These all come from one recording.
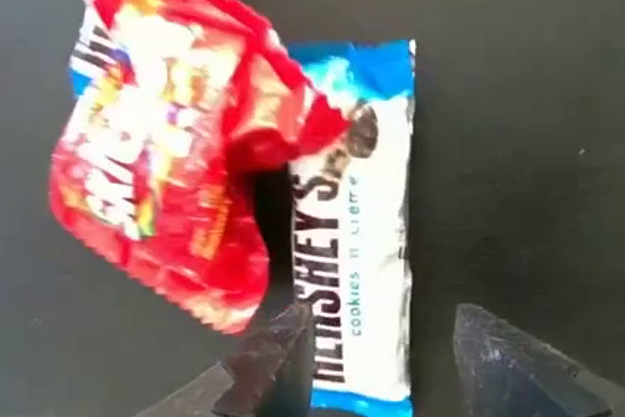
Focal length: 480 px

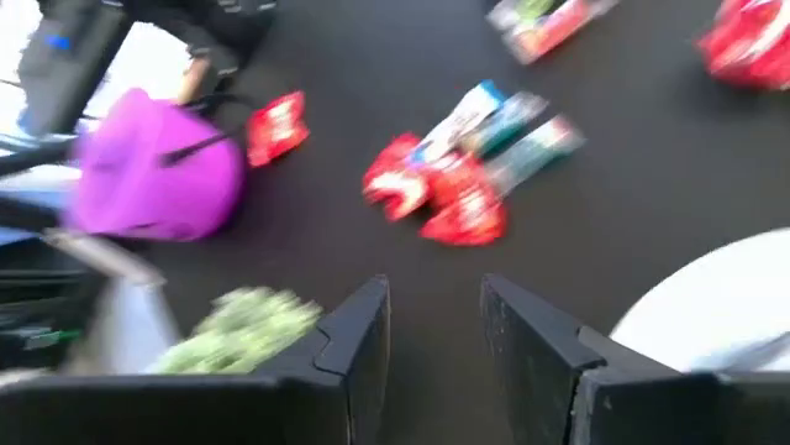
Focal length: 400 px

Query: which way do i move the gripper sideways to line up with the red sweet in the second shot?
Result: left
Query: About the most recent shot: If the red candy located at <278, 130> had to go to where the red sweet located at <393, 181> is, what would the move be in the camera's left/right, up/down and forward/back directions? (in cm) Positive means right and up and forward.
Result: [14.6, -7.6, -12.2]
